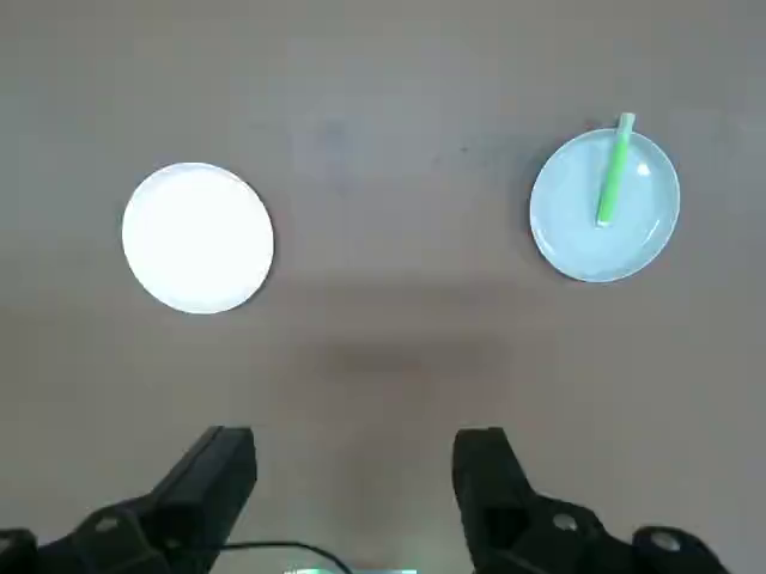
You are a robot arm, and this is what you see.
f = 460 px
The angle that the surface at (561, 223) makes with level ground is 3°.
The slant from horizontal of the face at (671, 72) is 0°.
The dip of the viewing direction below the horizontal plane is 80°.
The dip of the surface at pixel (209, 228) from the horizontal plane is 1°.
